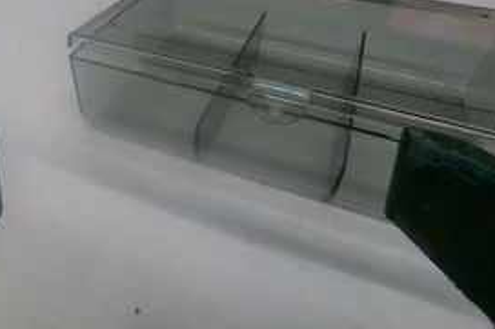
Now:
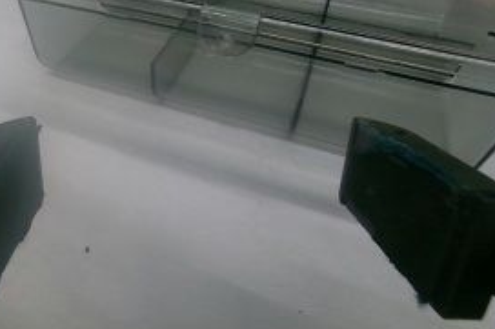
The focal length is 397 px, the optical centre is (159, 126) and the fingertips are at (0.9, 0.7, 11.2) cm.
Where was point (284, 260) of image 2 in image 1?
out of view
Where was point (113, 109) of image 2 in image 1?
[152, 165]
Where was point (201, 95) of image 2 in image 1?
[240, 156]
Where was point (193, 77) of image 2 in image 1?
[231, 136]
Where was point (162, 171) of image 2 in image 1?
[205, 231]
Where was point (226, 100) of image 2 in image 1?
[266, 162]
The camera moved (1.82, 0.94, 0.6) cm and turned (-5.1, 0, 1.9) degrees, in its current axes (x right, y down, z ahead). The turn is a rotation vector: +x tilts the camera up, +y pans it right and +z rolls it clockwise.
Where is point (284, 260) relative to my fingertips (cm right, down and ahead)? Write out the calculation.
Same point in image 1: out of view, so can't triangulate
Depth by eye ≈ 12.9 cm
Right of the camera = (x − centre x) × depth ÷ focal length = (284 − 159) × 12.9 ÷ 397 = 4.1 cm
Down from the camera = (y − centre y) × depth ÷ focal length = (260 − 126) × 12.9 ÷ 397 = 4.4 cm
Offset = (right, down, depth) − fingertips = (4.1, 4.4, 12.9) − (0.9, 0.7, 11.2) = (3.2, 3.7, 1.7) cm
Is that point where the fingertips would close? no
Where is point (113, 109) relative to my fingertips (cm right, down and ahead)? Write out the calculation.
Same point in image 1: (152, 165)
Lens distortion: small
With the camera's turn undone = (152, 165) rotated by (5.1, 0, -1.9) degrees = (153, 130)
Parallax in x = 153 − 113 = 40 px
Pixels from centre = 153 − 159 = -6 px
Depth = (focal length × move right − pixels from centre × move ahead) ÷ parallax = (397 × 1.82 − (-6) × 0.6) ÷ 40 = (722.54 − (-3.6)) ÷ 40 = 726.14 ÷ 40 = 18.2 cm
Right of the camera = (x − centre x) × depth ÷ focal length = (113 − 159) × 18.2 ÷ 397 = -2.1 cm
Down from the camera = (y − centre y) × depth ÷ focal length = (109 − 126) × 18.2 ÷ 397 = -0.8 cm
Offset = (right, down, depth) − fingertips = (-2.1, -0.8, 18.2) − (0.9, 0.7, 11.2) = (-3.0, -1.5, 7.0) cm
Is that point where the fingertips would close? no
